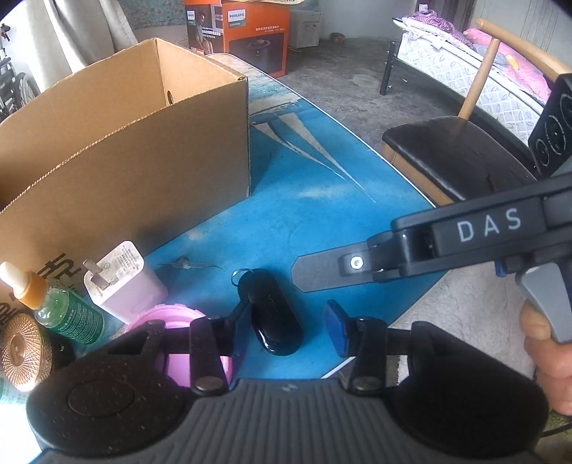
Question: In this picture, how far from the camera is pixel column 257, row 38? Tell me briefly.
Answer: I'd say 112.0 cm.

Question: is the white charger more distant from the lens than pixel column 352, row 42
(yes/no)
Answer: No

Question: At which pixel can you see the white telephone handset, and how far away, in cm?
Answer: I can't tell, because I don't see any white telephone handset.

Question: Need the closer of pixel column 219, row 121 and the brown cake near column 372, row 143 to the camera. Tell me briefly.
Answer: I can't find the brown cake in this picture.

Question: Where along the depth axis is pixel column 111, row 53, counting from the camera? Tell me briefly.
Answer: About 82.7 cm from the camera.

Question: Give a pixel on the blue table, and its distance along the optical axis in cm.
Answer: column 322, row 200, 24.9 cm

